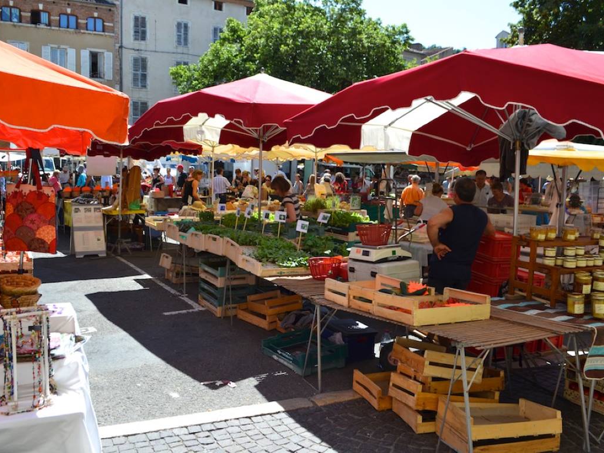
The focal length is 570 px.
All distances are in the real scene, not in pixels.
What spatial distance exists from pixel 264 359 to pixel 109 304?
130 inches

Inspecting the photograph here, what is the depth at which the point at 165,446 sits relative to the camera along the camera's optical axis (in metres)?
4.18

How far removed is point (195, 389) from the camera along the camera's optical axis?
5275 mm

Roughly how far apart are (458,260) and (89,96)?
135 inches

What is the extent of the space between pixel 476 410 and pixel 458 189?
191 cm

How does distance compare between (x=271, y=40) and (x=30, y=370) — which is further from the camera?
(x=271, y=40)

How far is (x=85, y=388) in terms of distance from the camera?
11.7 feet

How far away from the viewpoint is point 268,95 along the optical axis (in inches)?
318

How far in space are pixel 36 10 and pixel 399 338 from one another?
39640mm

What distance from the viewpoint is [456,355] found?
403 cm

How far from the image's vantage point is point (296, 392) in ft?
17.3

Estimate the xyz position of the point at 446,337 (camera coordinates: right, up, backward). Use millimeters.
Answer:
(995, -760, -3925)

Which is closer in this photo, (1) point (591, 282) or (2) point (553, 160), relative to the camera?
(1) point (591, 282)

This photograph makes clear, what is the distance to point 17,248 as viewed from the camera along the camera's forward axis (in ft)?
13.7

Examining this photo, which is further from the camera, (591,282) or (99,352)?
(99,352)

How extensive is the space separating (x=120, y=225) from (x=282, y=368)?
8.56m

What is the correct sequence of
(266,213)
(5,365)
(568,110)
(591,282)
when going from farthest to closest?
(266,213) → (591,282) → (568,110) → (5,365)

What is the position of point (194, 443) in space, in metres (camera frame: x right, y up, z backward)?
(-0.80, -1.62, -4.26)

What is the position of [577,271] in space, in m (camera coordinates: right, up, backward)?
(2.28, -0.37, -4.74)

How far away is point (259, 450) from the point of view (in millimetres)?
4208

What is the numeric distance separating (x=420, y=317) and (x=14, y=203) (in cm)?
310

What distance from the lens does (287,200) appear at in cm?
843

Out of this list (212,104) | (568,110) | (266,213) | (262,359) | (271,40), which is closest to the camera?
(568,110)
